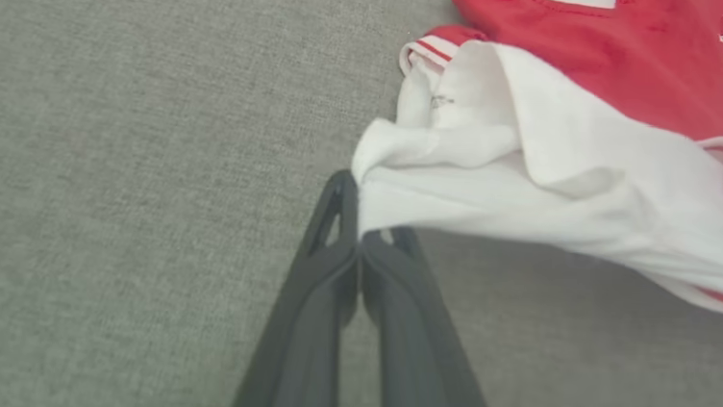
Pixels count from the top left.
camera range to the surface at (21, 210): 5.9 inches
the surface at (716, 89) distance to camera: 8.0 inches
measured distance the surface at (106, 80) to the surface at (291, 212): 3.4 inches
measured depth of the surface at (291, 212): 6.5 inches
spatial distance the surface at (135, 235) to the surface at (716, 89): 9.7 inches
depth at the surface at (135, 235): 6.0 inches
